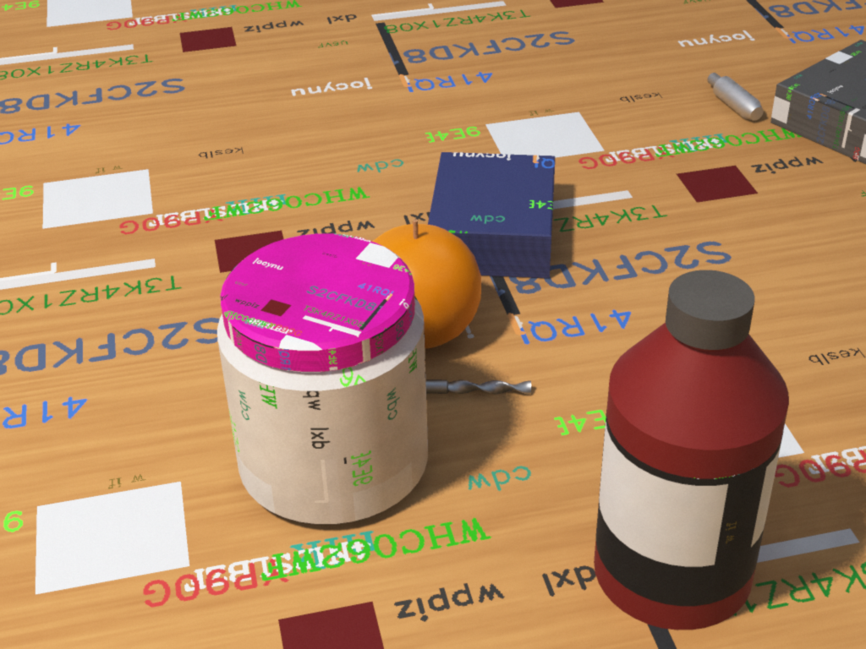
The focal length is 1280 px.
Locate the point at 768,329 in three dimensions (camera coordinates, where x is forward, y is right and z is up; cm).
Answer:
(66.6, 17.5, -0.2)

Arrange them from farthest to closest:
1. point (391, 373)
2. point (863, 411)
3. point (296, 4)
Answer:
point (296, 4), point (863, 411), point (391, 373)

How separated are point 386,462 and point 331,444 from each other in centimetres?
3.0

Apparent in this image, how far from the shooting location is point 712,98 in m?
0.862

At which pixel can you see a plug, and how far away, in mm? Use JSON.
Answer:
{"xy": [736, 96], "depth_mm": 838}

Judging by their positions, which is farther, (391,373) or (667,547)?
(391,373)

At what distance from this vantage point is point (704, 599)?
504mm

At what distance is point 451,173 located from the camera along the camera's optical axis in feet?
2.420

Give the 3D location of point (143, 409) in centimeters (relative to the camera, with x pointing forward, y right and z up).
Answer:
(62.7, -14.2, -4.2)

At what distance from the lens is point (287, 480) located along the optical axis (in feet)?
1.783

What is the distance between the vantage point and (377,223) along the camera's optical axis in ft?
2.465

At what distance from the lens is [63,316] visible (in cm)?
68.7

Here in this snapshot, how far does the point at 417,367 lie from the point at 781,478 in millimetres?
178

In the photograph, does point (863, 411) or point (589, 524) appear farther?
point (863, 411)

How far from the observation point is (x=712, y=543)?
0.484 meters

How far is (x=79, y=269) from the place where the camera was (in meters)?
0.721

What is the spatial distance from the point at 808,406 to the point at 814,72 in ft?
0.977

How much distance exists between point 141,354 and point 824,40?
0.555 metres
